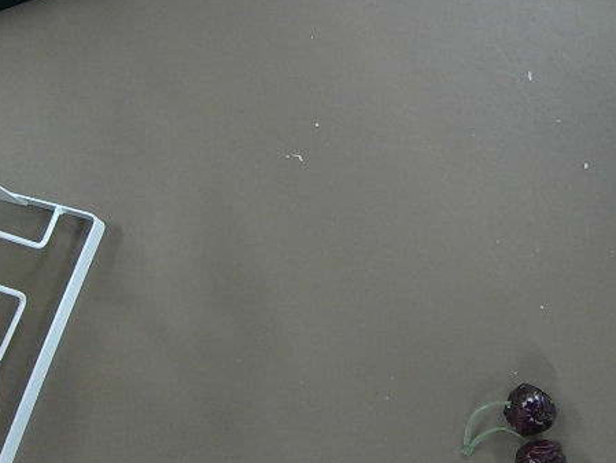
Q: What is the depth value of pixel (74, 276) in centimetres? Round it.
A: 39 centimetres
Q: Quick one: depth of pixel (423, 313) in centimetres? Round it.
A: 37 centimetres
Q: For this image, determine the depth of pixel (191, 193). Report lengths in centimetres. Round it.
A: 41 centimetres
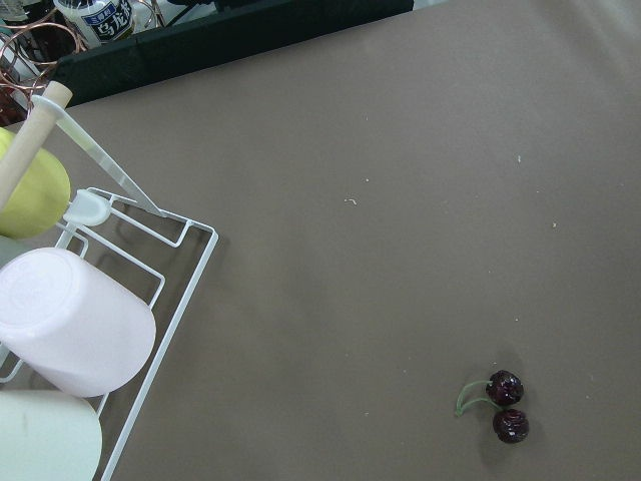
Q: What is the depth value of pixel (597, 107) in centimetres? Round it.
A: 46 centimetres
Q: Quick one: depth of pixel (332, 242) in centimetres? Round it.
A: 42 centimetres
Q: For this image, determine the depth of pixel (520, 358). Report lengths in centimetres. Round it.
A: 38 centimetres
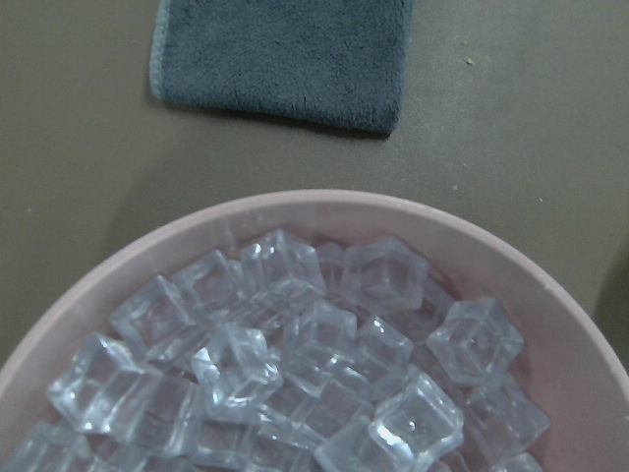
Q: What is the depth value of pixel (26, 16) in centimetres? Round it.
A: 23 centimetres
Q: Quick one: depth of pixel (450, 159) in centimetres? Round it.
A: 24 centimetres
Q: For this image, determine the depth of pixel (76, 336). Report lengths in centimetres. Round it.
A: 14 centimetres
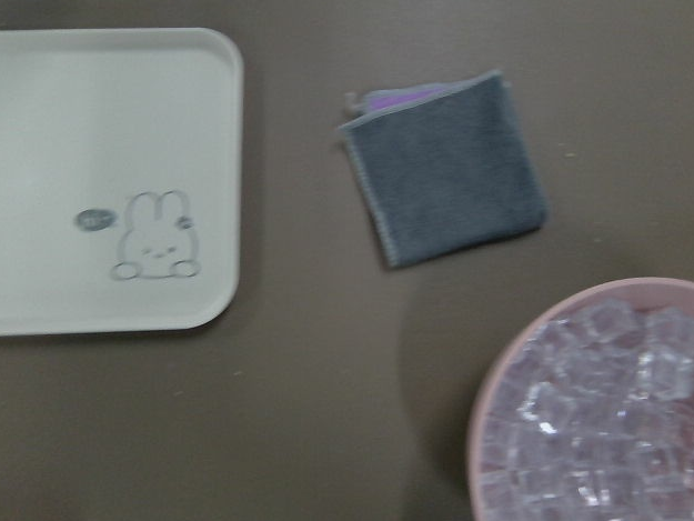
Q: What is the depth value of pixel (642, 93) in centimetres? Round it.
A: 41 centimetres
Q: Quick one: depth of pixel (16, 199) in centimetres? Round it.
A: 36 centimetres
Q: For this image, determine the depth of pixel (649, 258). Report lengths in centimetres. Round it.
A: 38 centimetres
